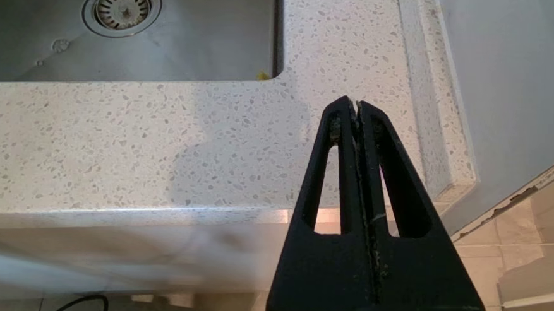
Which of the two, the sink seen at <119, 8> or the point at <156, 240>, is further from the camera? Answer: It's the sink seen at <119, 8>.
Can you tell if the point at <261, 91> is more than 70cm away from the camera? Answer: No.
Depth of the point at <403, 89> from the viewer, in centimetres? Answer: Looks like 28.5cm.
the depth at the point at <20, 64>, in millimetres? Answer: Roughly 585mm.
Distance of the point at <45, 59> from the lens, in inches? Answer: I'd estimate 23.1in.
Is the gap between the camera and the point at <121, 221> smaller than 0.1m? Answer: No.
